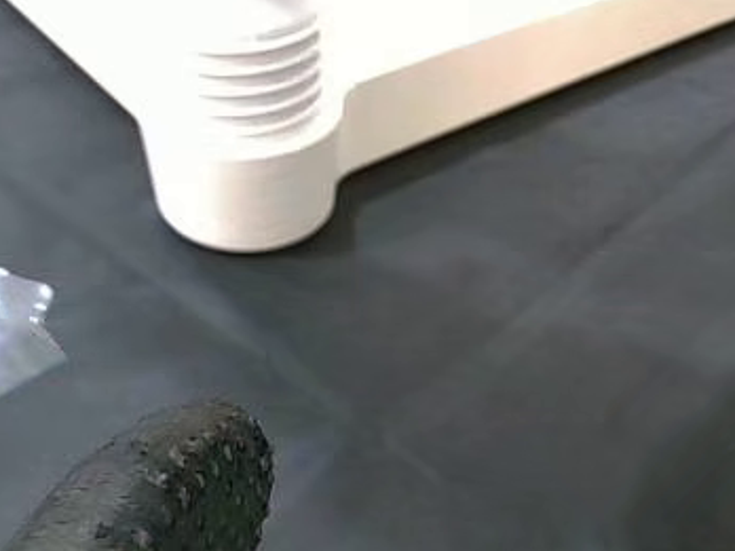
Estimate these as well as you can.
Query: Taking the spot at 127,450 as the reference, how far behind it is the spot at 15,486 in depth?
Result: 10.2 cm
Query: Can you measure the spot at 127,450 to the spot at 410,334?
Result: 14.6 cm
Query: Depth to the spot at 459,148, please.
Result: 28.9 cm
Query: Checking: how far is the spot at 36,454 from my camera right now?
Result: 19.1 cm
